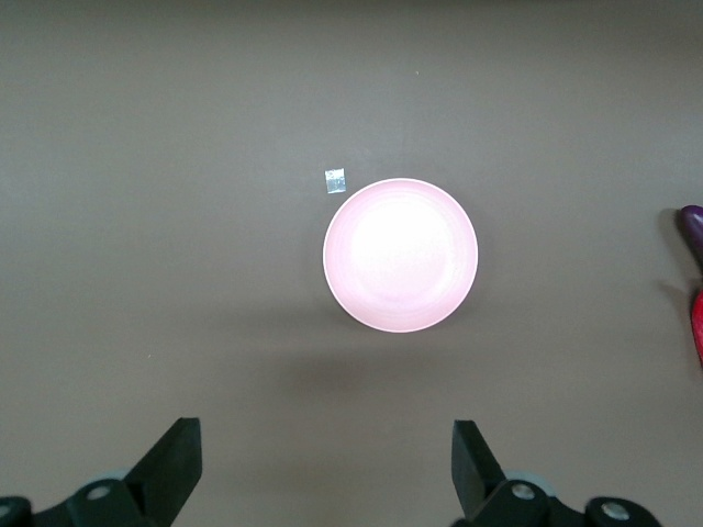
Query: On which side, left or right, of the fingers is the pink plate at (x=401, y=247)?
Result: Right.
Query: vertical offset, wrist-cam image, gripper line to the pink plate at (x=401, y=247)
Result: Up: 0.055 metres.
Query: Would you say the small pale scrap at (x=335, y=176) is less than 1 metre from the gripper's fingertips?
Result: Yes.
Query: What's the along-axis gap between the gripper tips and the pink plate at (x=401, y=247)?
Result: 0.399 metres.
